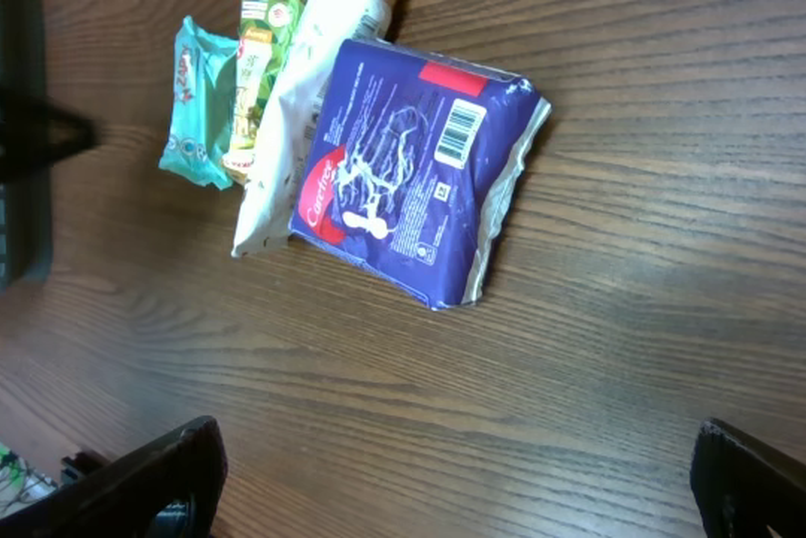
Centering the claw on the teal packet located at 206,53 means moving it 7.6 inches left and 2.6 inches up.
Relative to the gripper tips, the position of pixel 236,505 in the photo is lower.
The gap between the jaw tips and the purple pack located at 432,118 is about 7.7 inches.
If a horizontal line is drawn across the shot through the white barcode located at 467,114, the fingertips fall below it.
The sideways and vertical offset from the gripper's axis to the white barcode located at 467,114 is 0.2 inches right and 1.6 inches up.
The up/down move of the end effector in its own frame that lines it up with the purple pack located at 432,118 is 1.4 inches up.
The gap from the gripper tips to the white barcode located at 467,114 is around 7.4 inches.
